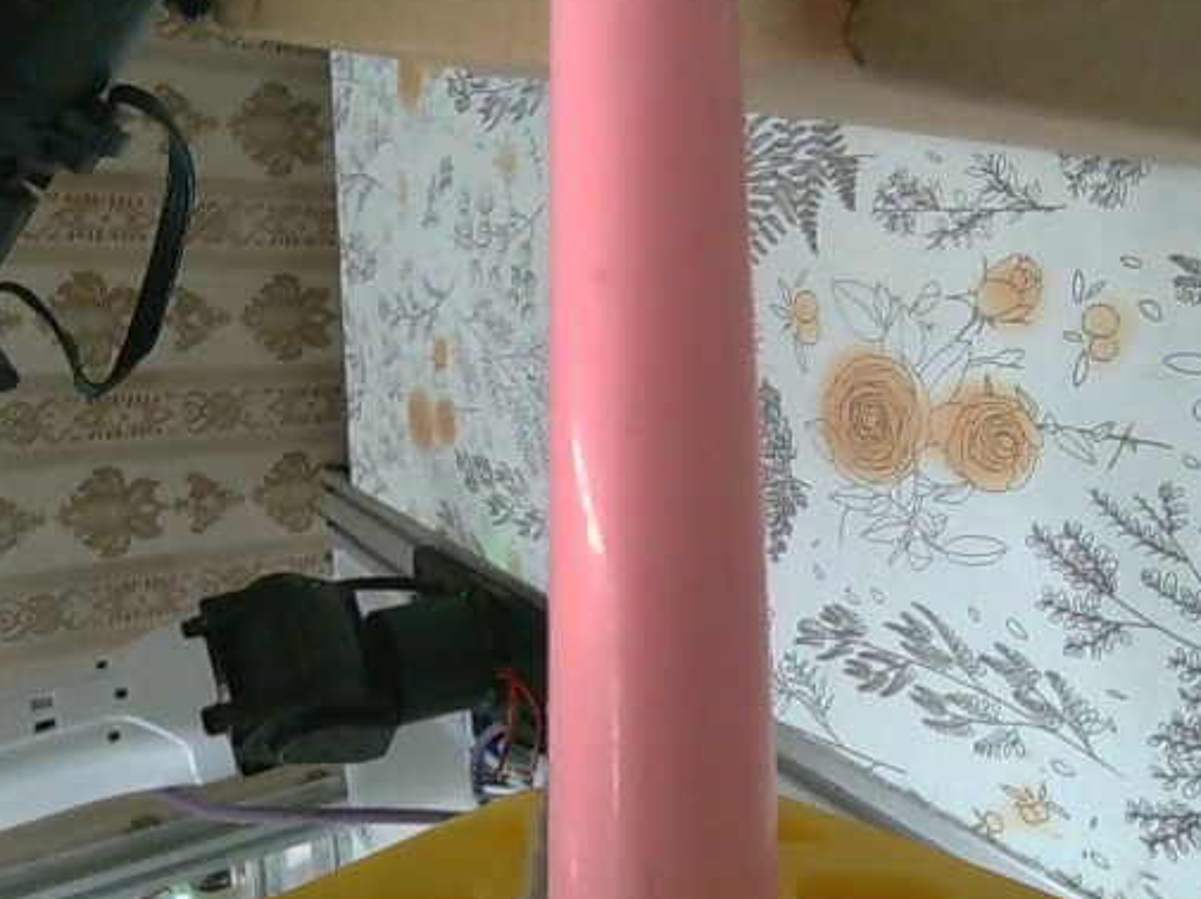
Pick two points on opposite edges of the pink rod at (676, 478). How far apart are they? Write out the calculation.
True size ≈ 1.1 cm
Opposite edges: (552, 478), (759, 478)
Size in pixels = 759 − 552 = 207 px
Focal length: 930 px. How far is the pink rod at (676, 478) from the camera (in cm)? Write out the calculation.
Depth = focal length × true size ÷ size in pixels = 930 × 1.1 ÷ 207 = 4.9 cm
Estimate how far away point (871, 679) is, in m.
0.292
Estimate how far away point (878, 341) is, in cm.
27.6
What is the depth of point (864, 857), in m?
0.073
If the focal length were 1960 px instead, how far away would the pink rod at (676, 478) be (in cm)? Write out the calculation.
Depth = focal length × true size ÷ size in pixels = 1960 × 1.1 ÷ 207 = 10.4 cm
